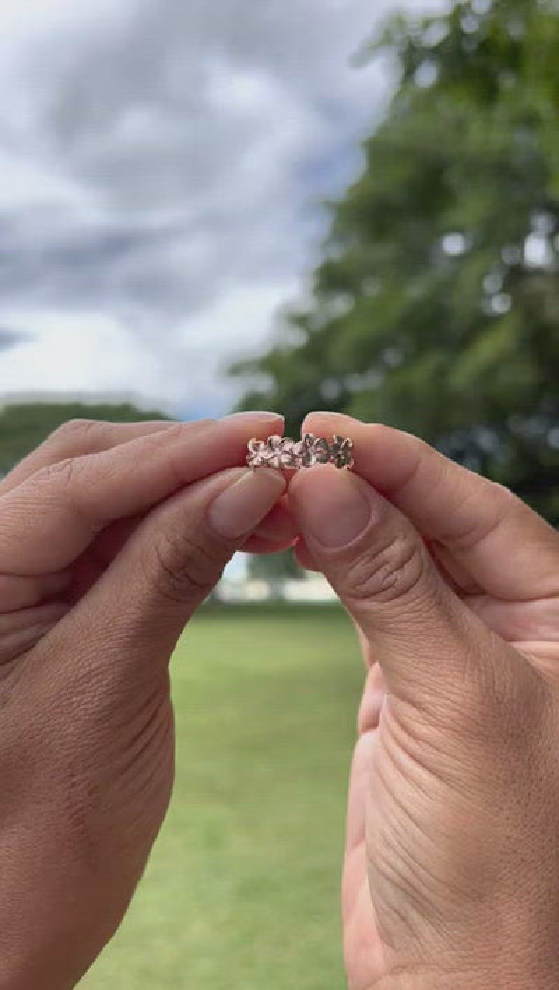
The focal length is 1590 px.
Q1. For this image, determine the depth of the surface at (129, 596). In cm, please. A rough figure will do.
A1. It's 30 cm away.

Q2. What is the depth value of the rose gold ring near (299, 453) (cm)? A rough figure will do.
A2. About 30 cm.

Q3. I want to know how far the surface at (94, 800) is from the camera. In cm, please. A rough figure will do.
A3. Roughly 31 cm from the viewpoint.

Q4. What's the camera depth reading for the surface at (148, 520) (cm)? A rough figure will do.
A4. I'd estimate 31 cm.

Q5. How far do you reckon the rose gold ring near (299, 453) is from the surface at (129, 596) (cm)? A rough figure will do.
A5. The distance is about 4 cm.

Q6. Could you estimate how far the surface at (85, 570) is from the camera (cm)? A rough figure will do.
A6. About 34 cm from the camera.

Q7. Let me check the distance from the surface at (148, 520) to the surface at (85, 570). In cm, please. A rough figure will do.
A7. They're about 4 cm apart.

